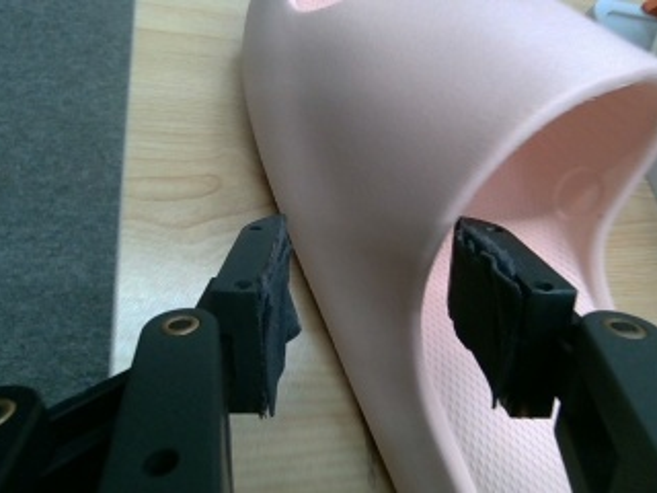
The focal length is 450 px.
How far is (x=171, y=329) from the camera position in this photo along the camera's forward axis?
2.71 inches

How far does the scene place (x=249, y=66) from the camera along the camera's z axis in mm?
150

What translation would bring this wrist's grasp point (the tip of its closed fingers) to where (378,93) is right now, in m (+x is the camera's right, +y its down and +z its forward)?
(0.004, -0.042, 0.003)

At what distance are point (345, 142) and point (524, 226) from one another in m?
0.091

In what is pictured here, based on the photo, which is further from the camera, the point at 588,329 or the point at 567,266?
the point at 567,266

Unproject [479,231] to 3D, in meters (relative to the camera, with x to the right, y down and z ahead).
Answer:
(0.033, -0.003, 0.097)

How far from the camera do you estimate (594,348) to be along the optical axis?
0.066 metres

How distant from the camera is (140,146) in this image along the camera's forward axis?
14.4 cm

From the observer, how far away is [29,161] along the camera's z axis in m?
0.774

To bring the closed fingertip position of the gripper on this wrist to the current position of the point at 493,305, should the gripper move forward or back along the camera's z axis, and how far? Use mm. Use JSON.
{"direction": "back", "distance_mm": 26}

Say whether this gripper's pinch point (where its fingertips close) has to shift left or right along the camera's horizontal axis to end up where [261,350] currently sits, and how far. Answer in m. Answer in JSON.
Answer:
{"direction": "left", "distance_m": 0.021}

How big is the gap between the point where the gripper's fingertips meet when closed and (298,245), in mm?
27

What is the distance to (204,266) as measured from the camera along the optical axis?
136 millimetres

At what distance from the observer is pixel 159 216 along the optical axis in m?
0.137

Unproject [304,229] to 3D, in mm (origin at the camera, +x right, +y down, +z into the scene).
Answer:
(-7, -5, 125)

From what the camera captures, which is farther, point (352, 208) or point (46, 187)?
point (46, 187)

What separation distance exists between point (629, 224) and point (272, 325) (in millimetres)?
204

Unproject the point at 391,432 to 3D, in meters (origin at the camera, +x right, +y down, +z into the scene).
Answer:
(0.018, 0.052, 0.125)

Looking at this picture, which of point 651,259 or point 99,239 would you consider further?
point 99,239

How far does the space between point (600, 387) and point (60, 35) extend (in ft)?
3.610

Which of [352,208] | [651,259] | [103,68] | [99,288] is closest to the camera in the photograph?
[352,208]

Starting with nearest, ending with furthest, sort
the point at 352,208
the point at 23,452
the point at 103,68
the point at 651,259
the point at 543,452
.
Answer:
the point at 23,452 → the point at 352,208 → the point at 543,452 → the point at 651,259 → the point at 103,68

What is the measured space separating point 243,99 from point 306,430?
11.5 centimetres

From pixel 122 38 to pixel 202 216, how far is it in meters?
0.981

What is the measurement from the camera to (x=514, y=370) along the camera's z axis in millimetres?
79

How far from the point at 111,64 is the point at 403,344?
3.275 feet

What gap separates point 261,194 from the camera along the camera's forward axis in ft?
0.498
